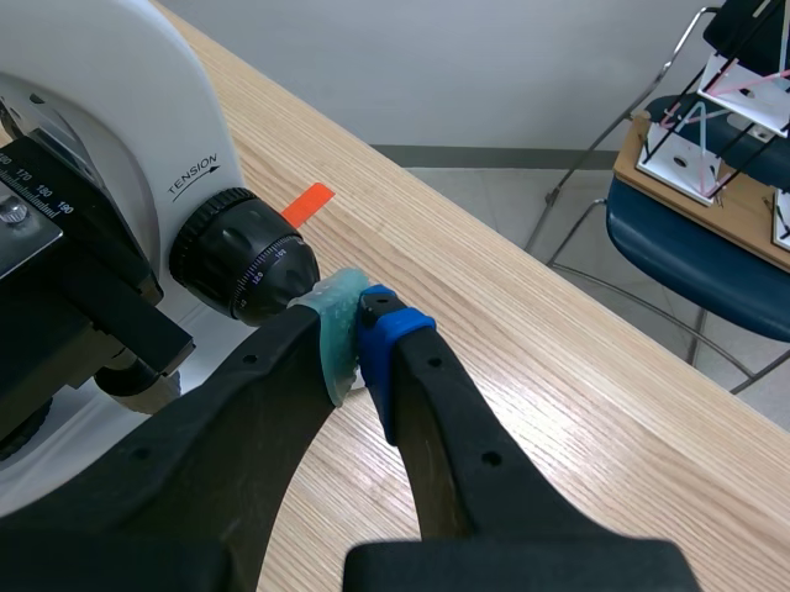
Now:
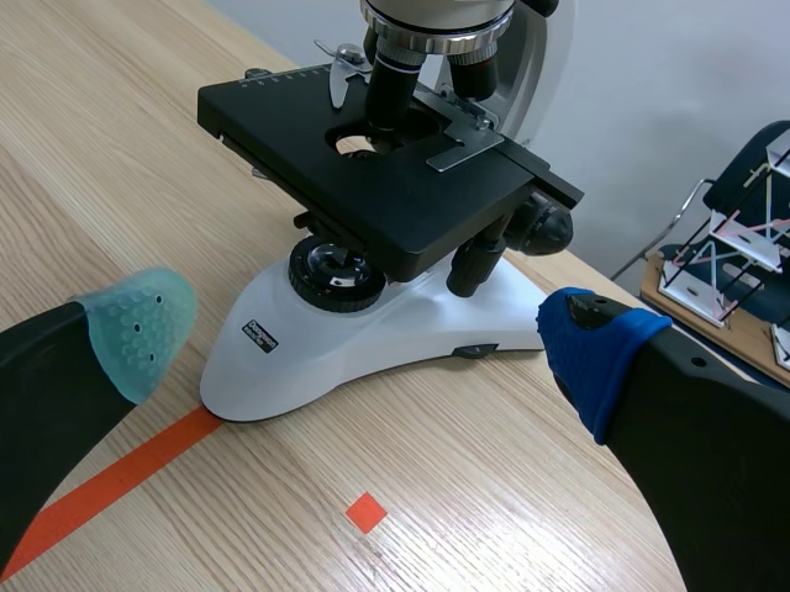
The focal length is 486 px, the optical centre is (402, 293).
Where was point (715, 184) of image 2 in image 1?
[719, 13]
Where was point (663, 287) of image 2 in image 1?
[642, 162]
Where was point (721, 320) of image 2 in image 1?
[710, 196]
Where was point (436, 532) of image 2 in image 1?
out of view
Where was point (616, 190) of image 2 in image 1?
[600, 29]
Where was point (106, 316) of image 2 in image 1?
on the gripper
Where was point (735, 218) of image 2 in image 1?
[738, 63]
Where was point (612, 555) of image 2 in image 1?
out of view
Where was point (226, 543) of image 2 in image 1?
out of view
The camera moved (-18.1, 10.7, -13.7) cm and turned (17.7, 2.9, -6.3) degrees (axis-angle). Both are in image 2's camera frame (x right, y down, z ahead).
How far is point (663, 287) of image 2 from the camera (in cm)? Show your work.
In image 1: (642, 162)
Lens distortion: small
Without the rotation = (642, 162) rotated by (-17.7, -2.9, 6.3) degrees = (611, 340)
Disparity in y = 340 - 287 = 53 px
Pixels from centre = 340 - 293 = 47 px
Depth = (focal length * move down - pixels from centre * move ahead) / disparity = (486 * 10.7 - 47 * (-13.7)) / 53 = (5200.2 - (-643.9)) / 53 = 5844.1 / 53 = 110.3 cm
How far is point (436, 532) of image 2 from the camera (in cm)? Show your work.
In image 1: out of view, so can't triangulate
Estimated depth ≈ 30.9 cm
